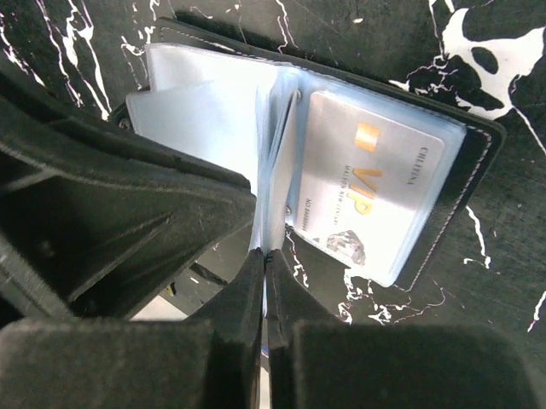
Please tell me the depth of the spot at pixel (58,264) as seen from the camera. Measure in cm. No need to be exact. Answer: 11 cm
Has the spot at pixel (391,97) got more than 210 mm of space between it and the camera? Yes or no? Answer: no
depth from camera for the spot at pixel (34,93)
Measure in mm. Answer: 107 mm
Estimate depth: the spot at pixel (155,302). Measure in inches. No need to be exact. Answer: 21 in
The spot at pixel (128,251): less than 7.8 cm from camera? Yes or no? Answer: no
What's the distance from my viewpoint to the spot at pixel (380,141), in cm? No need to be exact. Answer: 15 cm
